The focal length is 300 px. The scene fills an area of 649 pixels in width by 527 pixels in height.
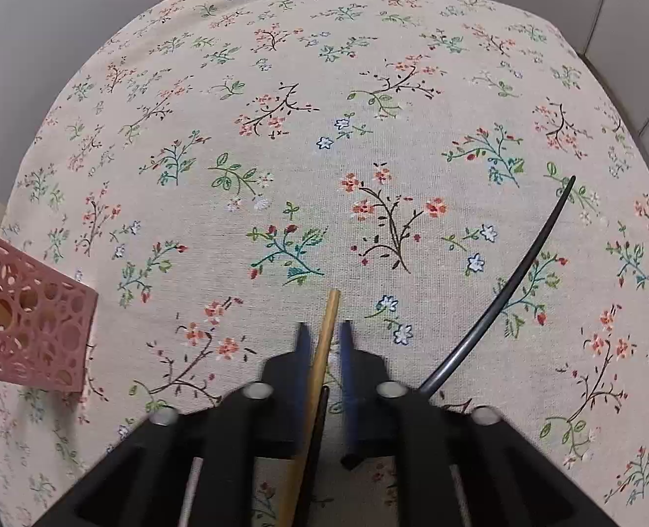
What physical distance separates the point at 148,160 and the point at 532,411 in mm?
271

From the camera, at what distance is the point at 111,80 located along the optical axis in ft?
0.793

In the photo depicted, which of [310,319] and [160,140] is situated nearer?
[310,319]

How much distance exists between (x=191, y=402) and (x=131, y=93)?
0.294m

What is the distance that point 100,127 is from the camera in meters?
0.217

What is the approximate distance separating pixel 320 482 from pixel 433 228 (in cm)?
12.4

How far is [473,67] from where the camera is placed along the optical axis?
174mm

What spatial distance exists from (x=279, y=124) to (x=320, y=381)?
0.487 ft

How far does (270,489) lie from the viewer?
10.2cm

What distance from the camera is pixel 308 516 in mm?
96

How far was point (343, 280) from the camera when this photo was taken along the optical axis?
13.4 cm

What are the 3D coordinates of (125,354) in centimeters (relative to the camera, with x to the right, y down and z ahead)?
(-10.9, 5.0, 13.6)

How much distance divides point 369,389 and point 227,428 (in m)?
0.042

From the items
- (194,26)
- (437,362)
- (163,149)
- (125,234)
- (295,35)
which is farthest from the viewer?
(194,26)

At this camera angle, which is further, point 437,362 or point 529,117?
point 529,117

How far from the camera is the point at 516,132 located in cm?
14.9

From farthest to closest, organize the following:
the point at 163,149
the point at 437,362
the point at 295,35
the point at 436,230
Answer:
the point at 295,35, the point at 163,149, the point at 436,230, the point at 437,362

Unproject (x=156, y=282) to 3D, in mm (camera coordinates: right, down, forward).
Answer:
(-91, 11, 148)

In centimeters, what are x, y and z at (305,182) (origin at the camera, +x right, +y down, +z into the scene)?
(-1.0, -4.2, 15.5)

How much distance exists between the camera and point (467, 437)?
0.063 metres

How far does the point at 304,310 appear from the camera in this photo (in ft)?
0.431

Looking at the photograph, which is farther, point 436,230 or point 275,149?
point 275,149
